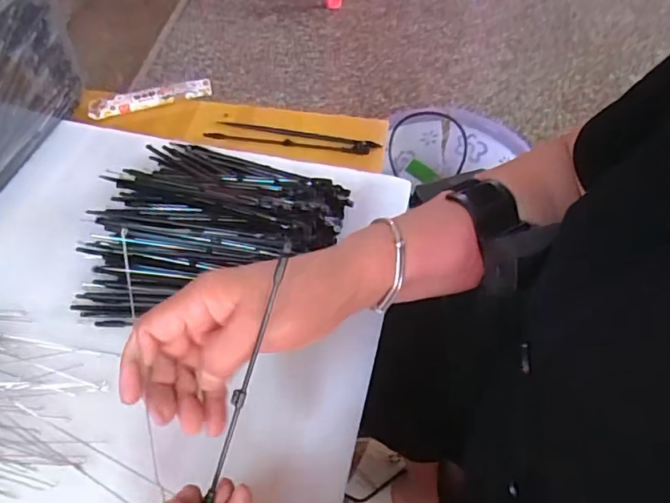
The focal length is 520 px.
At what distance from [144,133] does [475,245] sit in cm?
36.9

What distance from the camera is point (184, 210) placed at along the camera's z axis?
444mm

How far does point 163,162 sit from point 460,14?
1309mm

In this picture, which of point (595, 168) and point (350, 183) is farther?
point (350, 183)

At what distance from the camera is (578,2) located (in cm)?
151.8

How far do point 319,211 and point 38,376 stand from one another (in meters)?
0.242

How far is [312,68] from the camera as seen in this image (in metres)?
1.397

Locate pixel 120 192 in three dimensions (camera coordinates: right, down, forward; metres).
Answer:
(-0.192, -0.053, 0.469)

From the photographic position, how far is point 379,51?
1.458m

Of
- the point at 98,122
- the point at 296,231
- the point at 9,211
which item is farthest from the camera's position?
the point at 98,122

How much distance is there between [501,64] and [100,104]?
113.7 cm

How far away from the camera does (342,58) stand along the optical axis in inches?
56.33

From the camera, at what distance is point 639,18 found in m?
1.485

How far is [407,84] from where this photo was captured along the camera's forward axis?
1.355 m

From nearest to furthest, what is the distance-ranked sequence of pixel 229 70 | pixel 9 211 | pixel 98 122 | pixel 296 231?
pixel 296 231 → pixel 9 211 → pixel 98 122 → pixel 229 70

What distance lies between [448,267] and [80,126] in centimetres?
42.0

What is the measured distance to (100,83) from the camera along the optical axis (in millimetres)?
1580

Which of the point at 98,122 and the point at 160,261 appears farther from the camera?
the point at 98,122

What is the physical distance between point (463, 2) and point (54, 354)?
156.9 centimetres

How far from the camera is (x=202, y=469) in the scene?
1.126 ft

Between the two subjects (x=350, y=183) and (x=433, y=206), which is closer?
(x=433, y=206)

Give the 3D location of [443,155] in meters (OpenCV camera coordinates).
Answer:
(0.181, -0.159, 0.873)

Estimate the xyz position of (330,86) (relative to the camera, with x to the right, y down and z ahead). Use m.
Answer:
(-0.012, -0.429, 1.362)
